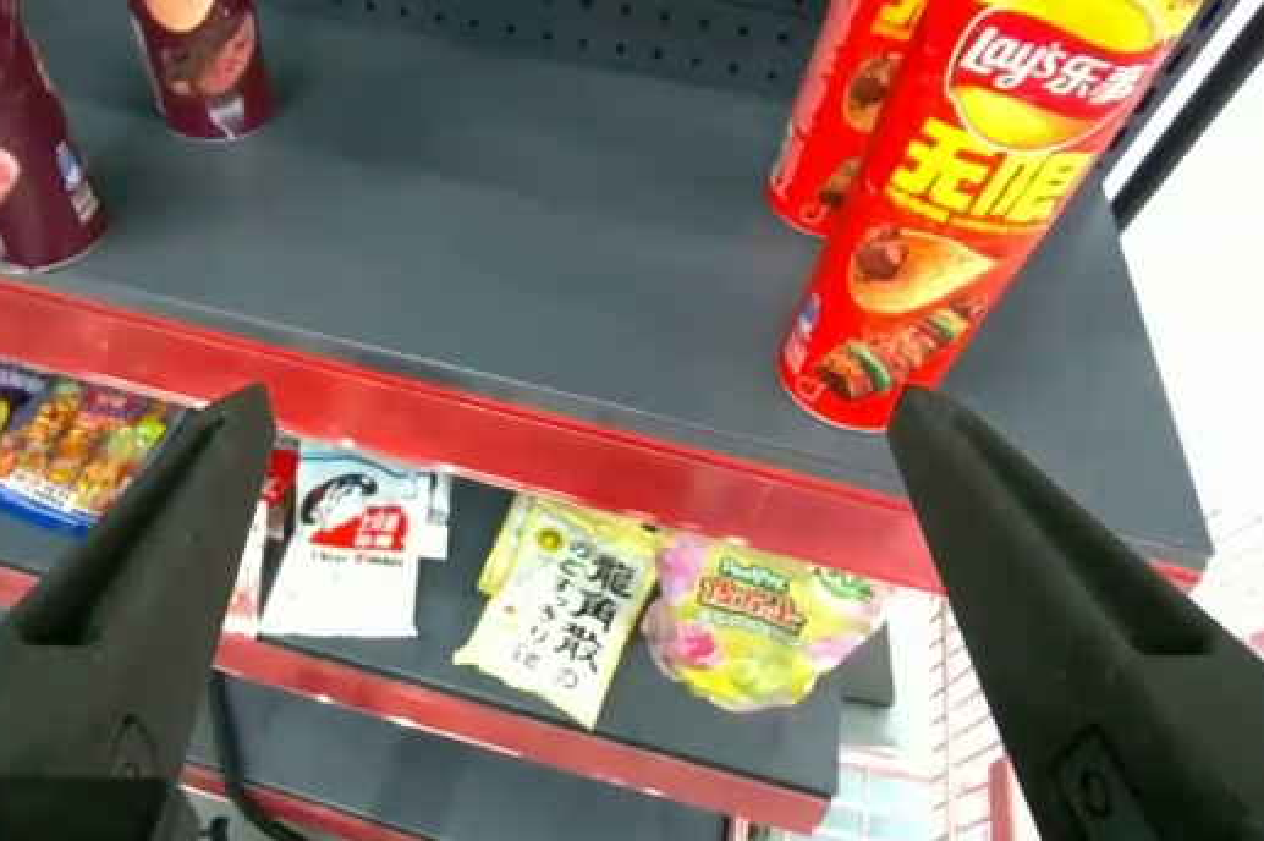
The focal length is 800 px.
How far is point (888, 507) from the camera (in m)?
0.330
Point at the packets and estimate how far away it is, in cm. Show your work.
Position in the image: (578, 600)
Endpoints: (486, 569), (632, 632)
Size in pixels = sqrt((632 - 486)**2 + (632 - 569)**2) = 159 px
Physical size ~ 14.6 cm
Distance = focal length * physical size / size in pixels = 800 * 14.6 / 159 = 73.5 cm
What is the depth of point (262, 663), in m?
0.728
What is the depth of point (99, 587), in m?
0.084
